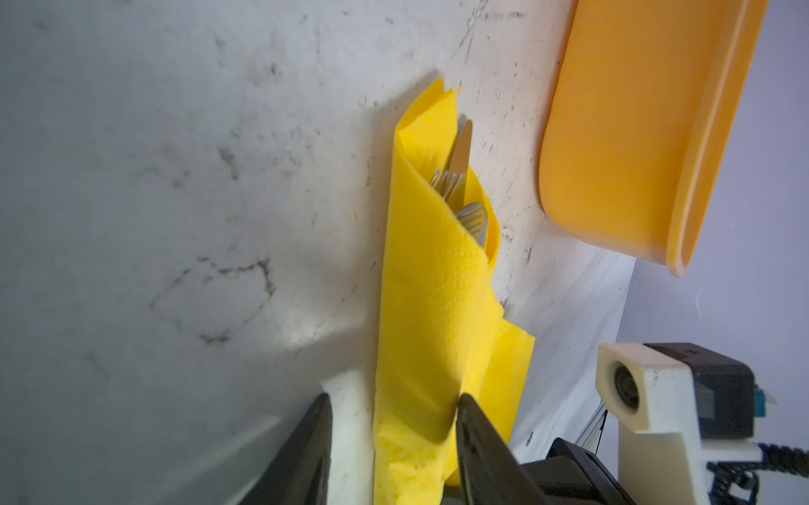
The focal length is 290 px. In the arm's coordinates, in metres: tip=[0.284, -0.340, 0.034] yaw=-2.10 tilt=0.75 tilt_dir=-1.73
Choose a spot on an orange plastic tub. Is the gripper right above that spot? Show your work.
Orange plastic tub: pixel (658, 60)
Spot straight below the gripper: (383, 403)
Error right in the picture ~ 0.110 m
Error up in the picture ~ 0.114 m
Picture right, in the arm's axes = (cos(yaw), sin(yaw)) = (cos(-2.10), sin(-2.10)) = (-0.505, -0.863)
Picture up, in the arm's axes = (-sin(yaw), cos(yaw)) = (0.863, -0.505)
Move = error right * picture right + error up * picture up = 0.110 * (-0.505, -0.863) + 0.114 * (0.863, -0.505) = (0.043, -0.152) m
New position = tip + move = (0.284, -0.340) + (0.043, -0.152) = (0.327, -0.492) m
Distance to move = sqrt(0.043**2 + (-0.152)**2) = 0.158 m
Lined up (within 0.02 m)? 0.158 >= 0.02, so no
